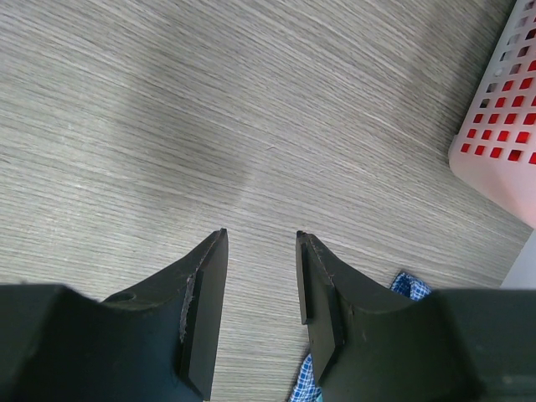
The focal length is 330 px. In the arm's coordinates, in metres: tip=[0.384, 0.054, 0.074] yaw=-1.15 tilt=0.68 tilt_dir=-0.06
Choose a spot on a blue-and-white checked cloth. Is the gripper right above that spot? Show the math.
Blue-and-white checked cloth: at (406, 285)
Going straight down, the gripper lands at: (231, 204)
Offset right in the picture: about 0.145 m
Offset up in the picture: about -0.082 m
Picture right, in the arm's axes = (cos(yaw), sin(yaw)) = (cos(-1.15), sin(-1.15)) = (0.408, -0.913)
Picture up, in the arm's axes = (-sin(yaw), cos(yaw)) = (0.913, 0.408)
Move = offset right * picture right + offset up * picture up = 0.145 * (0.408, -0.913) + (-0.082) * (0.913, 0.408) = (-0.016, -0.166) m
New position = tip + move = (0.384, 0.054) + (-0.016, -0.166) = (0.368, -0.112) m
Distance to move = sqrt((-0.016)^2 + (-0.166)^2) = 0.167 m
Lined up (within 0.02 m)? 0.167 >= 0.02, so no
